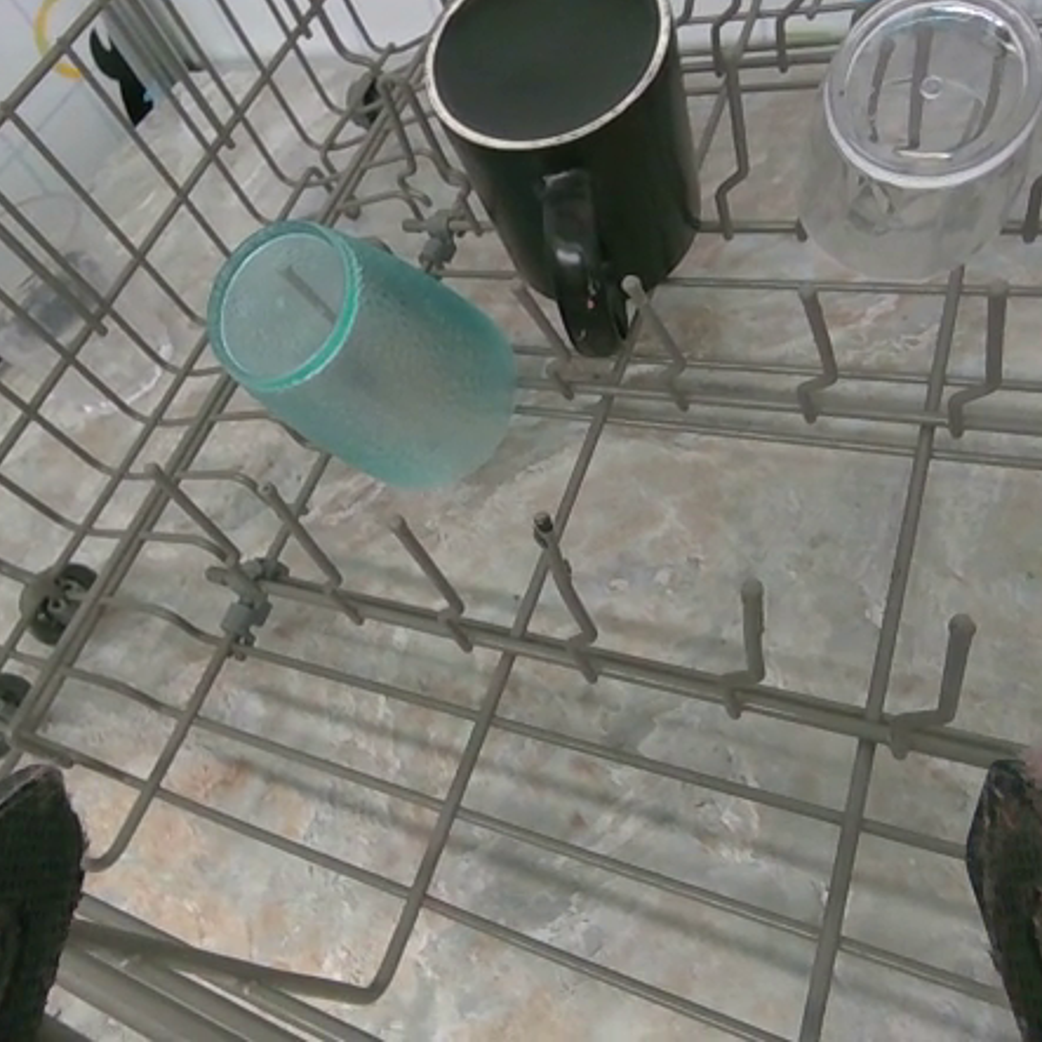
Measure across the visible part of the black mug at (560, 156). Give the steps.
Real span: about 7.2 cm
Opposite edges: (480, 197), (682, 96)
Span in the image = sqrt((682 - 480)^2 + (197 - 96)^2) = 226 px
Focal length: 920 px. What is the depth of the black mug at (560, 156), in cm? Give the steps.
Distance from the camera = focal length * real span / span in the image = 920 * 7.2 / 226 = 29.3 cm
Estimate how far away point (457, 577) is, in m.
0.36
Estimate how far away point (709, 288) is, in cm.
39.6
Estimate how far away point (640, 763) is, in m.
0.26
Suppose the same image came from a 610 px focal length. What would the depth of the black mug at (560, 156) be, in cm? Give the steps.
Distance from the camera = focal length * real span / span in the image = 610 * 7.2 / 226 = 19.4 cm
